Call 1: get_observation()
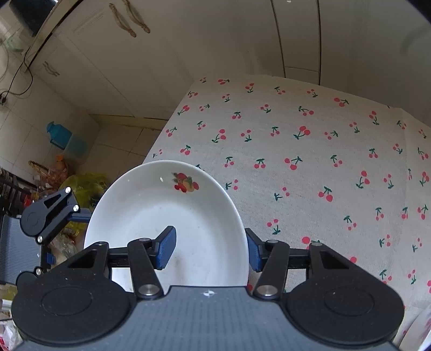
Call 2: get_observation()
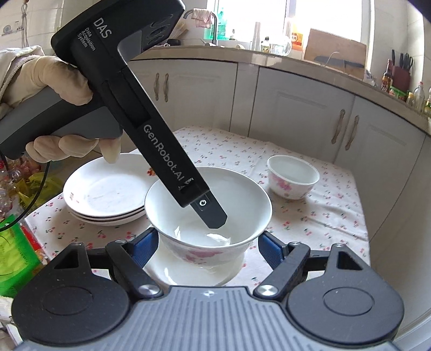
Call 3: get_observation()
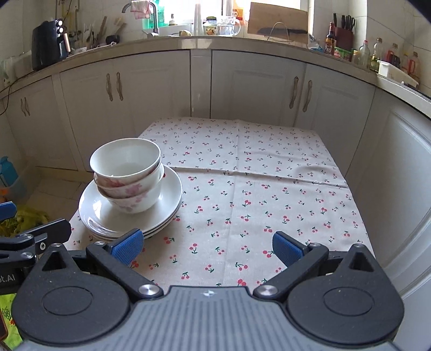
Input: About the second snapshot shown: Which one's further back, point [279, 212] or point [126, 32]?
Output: point [279, 212]
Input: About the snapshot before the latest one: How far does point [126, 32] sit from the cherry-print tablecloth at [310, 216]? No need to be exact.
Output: 0.37 metres
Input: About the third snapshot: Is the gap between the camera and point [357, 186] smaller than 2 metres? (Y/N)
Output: Y
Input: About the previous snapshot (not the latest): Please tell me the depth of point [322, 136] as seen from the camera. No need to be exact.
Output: 0.68 metres
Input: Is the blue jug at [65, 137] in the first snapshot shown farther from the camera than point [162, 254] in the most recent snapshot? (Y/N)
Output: Y
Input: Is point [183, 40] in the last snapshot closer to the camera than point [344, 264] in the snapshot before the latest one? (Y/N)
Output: N
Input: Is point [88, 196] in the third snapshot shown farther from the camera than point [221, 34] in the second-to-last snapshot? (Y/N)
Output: N
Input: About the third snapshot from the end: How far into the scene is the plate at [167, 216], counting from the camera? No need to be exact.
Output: 0.18 metres
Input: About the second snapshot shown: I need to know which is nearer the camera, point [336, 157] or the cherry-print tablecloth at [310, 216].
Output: the cherry-print tablecloth at [310, 216]
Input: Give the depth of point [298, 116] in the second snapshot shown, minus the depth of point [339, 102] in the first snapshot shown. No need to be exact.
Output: 0.51 metres
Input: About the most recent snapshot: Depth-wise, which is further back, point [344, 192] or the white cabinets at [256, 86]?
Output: the white cabinets at [256, 86]
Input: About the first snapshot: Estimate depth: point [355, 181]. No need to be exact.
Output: 0.14 metres
